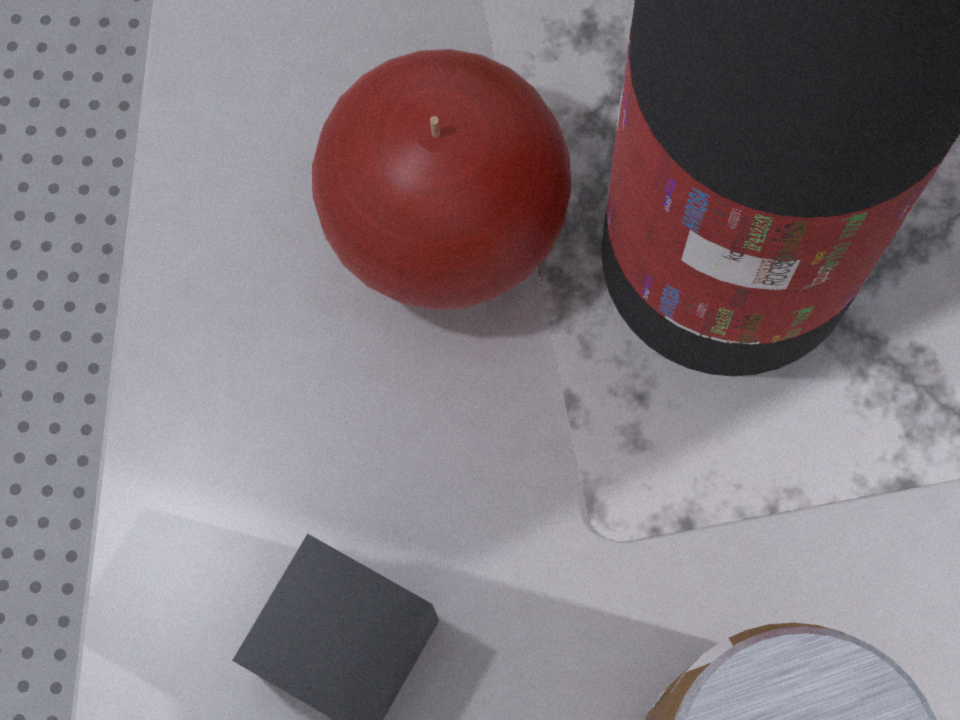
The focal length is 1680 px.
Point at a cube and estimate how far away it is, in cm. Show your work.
Pixel: (337, 634)
Opposite edges: (269, 597), (407, 676)
Span in the image = sqrt((407 - 269)^2 + (676 - 597)^2) = 159 px
Actual span: about 5.1 cm
Distance = focal length * actual span / span in the image = 1680 * 5.1 / 159 = 53.9 cm
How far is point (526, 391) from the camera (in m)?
0.568
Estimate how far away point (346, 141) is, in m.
0.517
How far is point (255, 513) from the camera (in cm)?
55.9
